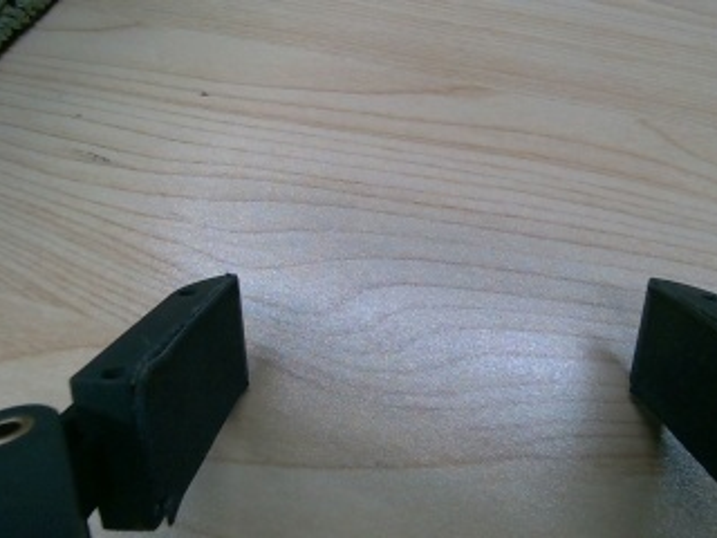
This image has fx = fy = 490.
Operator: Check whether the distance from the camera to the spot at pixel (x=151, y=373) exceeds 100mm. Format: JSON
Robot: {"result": false}
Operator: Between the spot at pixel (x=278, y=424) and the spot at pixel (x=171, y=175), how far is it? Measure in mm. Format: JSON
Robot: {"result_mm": 73}
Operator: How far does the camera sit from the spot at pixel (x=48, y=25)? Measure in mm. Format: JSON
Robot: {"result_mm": 165}
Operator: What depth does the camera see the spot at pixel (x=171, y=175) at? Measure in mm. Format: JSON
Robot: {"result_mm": 132}
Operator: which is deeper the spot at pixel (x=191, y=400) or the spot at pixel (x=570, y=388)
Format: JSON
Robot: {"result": "spot at pixel (x=570, y=388)"}
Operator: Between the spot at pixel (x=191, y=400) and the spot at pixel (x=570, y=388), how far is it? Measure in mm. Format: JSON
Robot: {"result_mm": 74}
